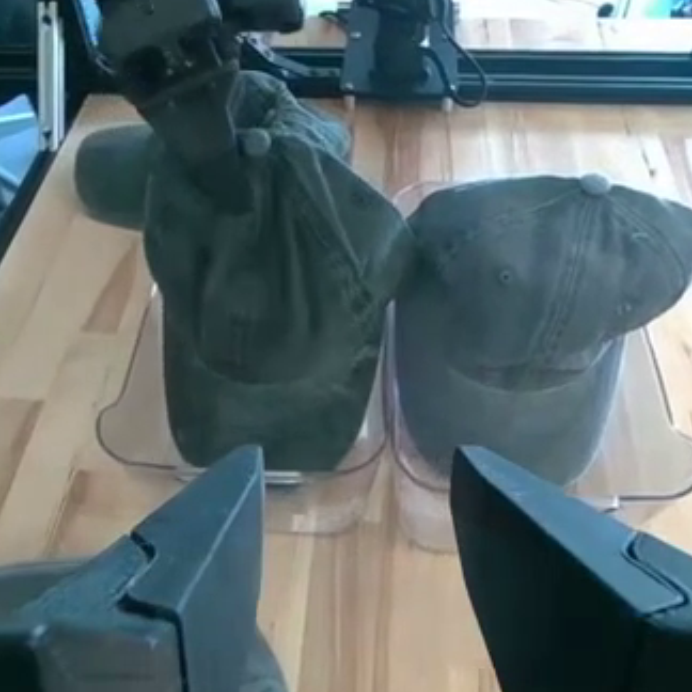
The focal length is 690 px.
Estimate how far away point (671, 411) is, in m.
0.512
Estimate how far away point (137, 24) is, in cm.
30.5
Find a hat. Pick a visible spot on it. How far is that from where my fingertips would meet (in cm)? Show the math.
Where the fingertips would meet: at (368, 469), depth: about 10.9 cm
Hat: at (562, 255), depth: about 38.2 cm
Ahead = object depth - fingertip depth = 38.2 - 10.9 = 27.3 cm
Right of the fingertips: about 13.5 cm
Down from the fingertips: about -7.2 cm
Straight-line distance = sqrt(ahead^2 + right^2 + down^2) = sqrt(27.3^2 + 13.5^2 + (-7.2)^2) = 31.3 cm
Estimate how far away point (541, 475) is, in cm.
47.1
